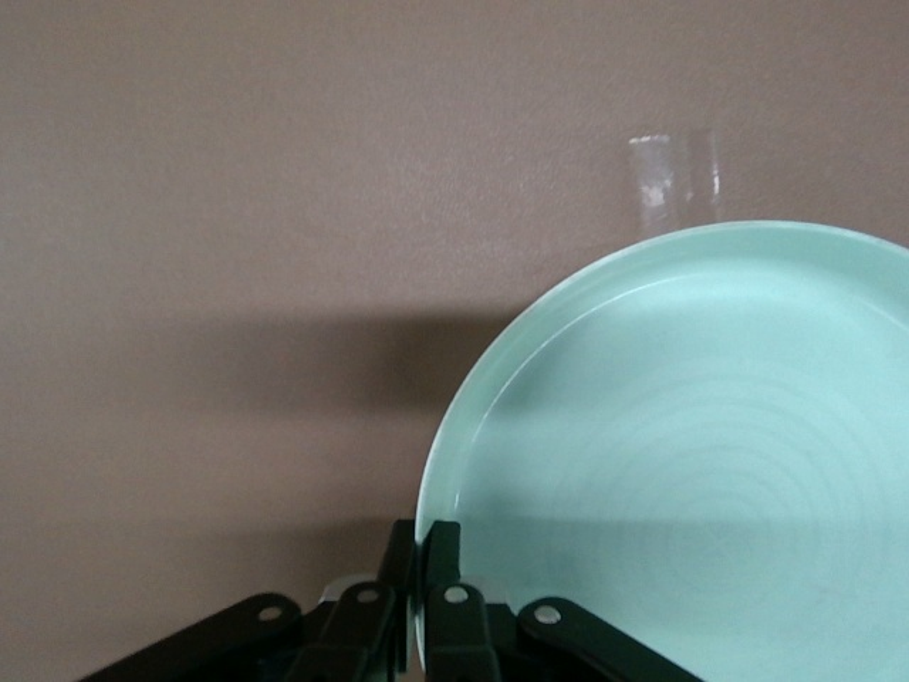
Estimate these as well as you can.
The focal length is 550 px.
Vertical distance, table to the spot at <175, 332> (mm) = 0
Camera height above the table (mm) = 156
